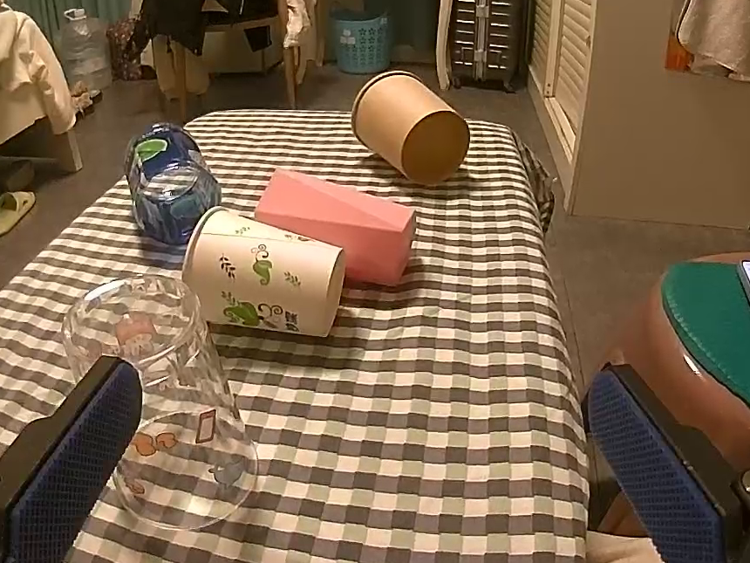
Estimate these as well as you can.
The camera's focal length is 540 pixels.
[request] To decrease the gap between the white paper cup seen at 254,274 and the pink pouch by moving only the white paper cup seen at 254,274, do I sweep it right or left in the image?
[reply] Right.
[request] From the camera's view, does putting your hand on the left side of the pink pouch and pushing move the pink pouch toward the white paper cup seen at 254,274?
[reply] No.
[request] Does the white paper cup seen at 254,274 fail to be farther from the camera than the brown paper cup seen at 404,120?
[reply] Yes.
